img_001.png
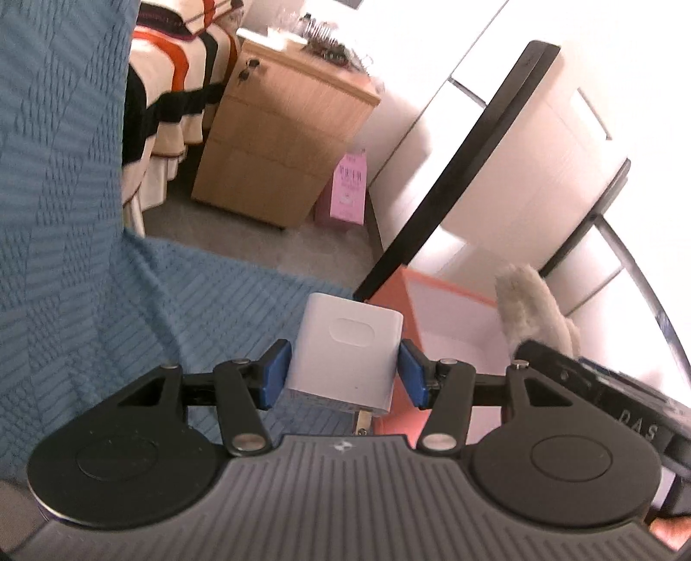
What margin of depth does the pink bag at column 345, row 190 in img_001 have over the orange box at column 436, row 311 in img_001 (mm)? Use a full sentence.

From the camera, the pink bag at column 345, row 190 in img_001 is more distant than the orange box at column 436, row 311 in img_001 by 774 millimeters.

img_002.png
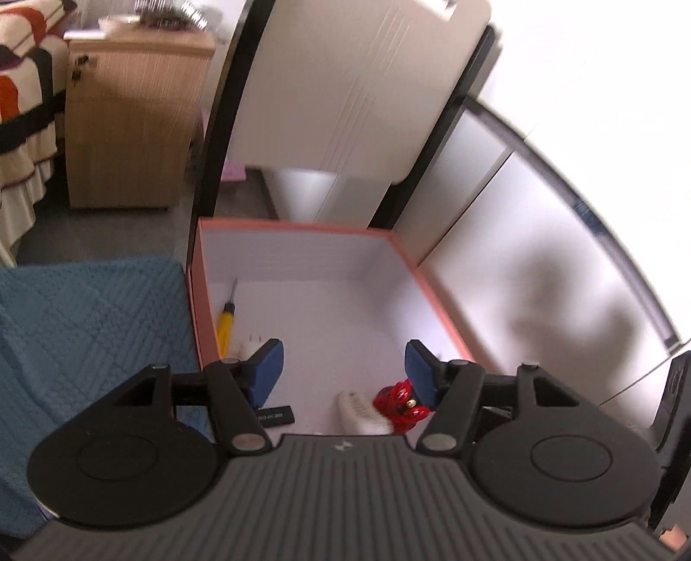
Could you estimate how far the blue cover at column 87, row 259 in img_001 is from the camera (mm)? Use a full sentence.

The estimated depth of the blue cover at column 87, row 259 in img_001 from the camera is 279 millimeters.

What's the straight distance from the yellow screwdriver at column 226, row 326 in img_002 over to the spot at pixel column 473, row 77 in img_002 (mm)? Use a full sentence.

As the crow flies, the yellow screwdriver at column 226, row 326 in img_002 to the spot at pixel column 473, row 77 in img_002 is 497 millimeters.

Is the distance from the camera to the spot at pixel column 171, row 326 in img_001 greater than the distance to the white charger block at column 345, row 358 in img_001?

yep

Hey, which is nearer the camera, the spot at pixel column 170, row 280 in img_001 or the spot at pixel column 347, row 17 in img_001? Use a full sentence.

Depth-wise, of the spot at pixel column 170, row 280 in img_001 and the spot at pixel column 347, row 17 in img_001, the nearer is the spot at pixel column 170, row 280 in img_001.

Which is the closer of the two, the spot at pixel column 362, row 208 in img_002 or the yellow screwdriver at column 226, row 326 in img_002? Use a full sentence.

In the comparison between the spot at pixel column 362, row 208 in img_002 and the yellow screwdriver at column 226, row 326 in img_002, the closer to the camera is the yellow screwdriver at column 226, row 326 in img_002.

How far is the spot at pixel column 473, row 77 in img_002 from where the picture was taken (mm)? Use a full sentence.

The distance from the camera to the spot at pixel column 473, row 77 in img_002 is 388 millimeters.

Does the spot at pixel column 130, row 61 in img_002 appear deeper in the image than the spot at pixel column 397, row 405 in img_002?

yep

